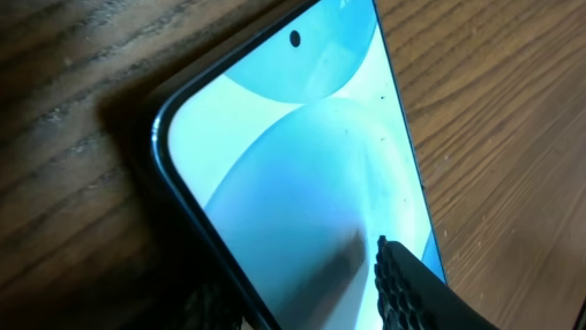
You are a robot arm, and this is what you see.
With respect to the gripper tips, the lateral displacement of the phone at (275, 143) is 0.7 centimetres to the left.
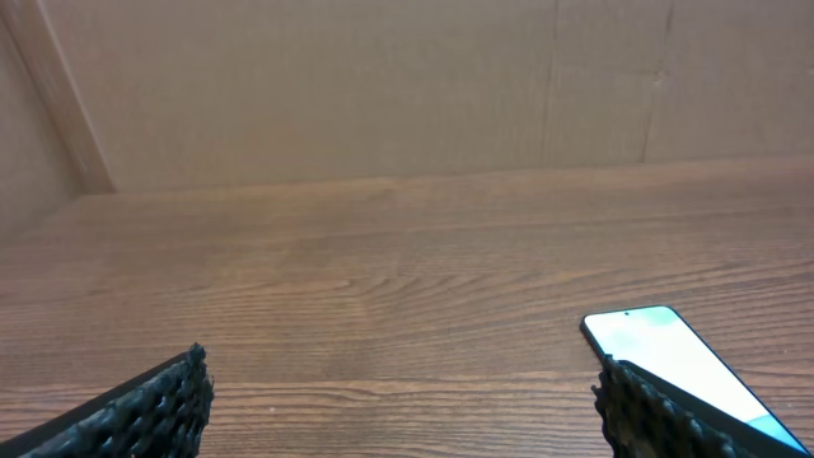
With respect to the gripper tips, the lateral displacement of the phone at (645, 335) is 17.9 centimetres to the right.
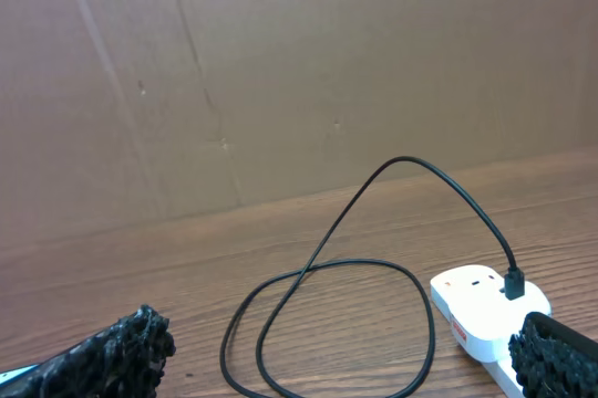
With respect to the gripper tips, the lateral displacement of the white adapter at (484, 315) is 10.0 centimetres to the right.
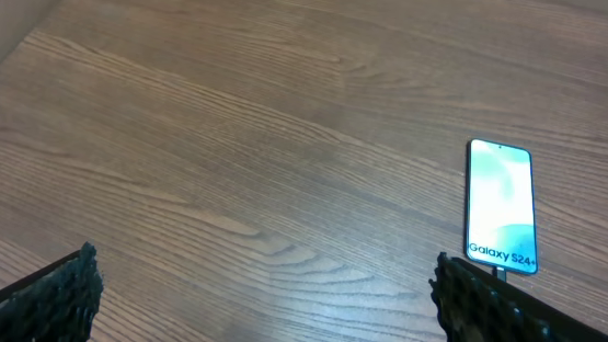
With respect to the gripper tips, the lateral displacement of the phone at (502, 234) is 26.6 centimetres to the right.
